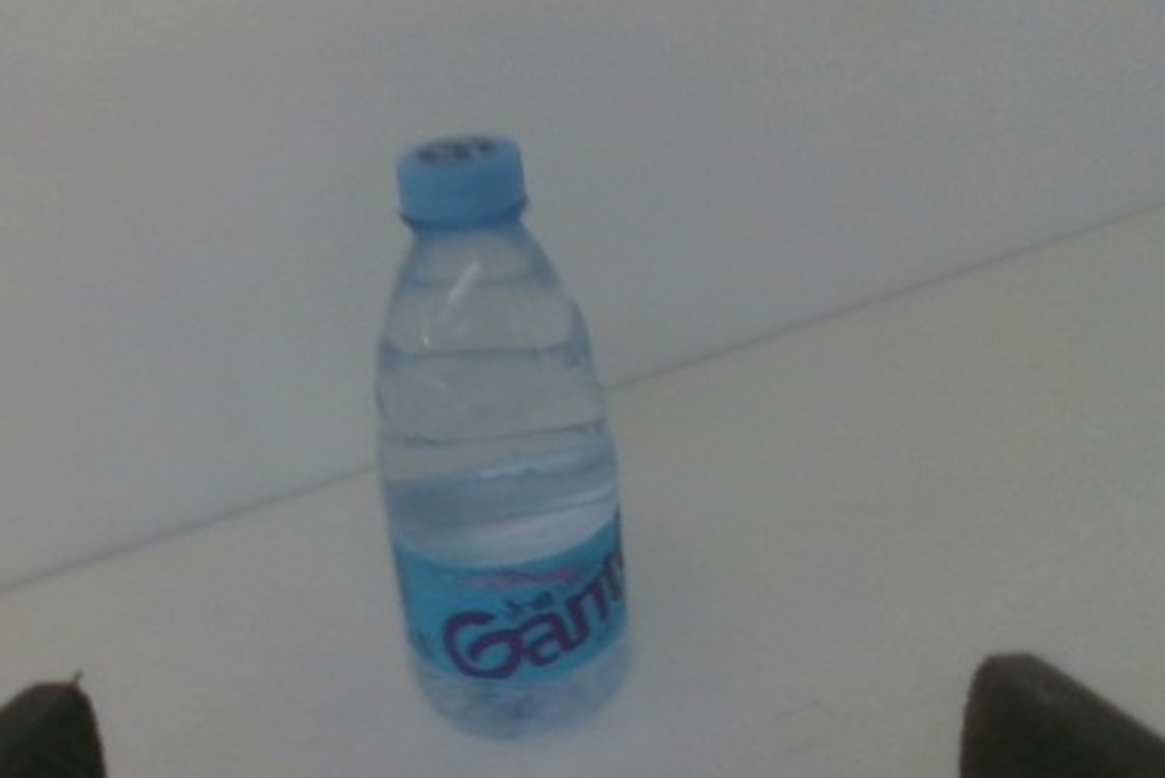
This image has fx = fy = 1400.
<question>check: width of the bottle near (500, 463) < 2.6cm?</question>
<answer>nope</answer>
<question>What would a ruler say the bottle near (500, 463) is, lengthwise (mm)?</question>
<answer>I'd put the bottle near (500, 463) at 167mm.</answer>
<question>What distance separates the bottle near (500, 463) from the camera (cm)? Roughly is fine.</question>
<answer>36cm or so.</answer>
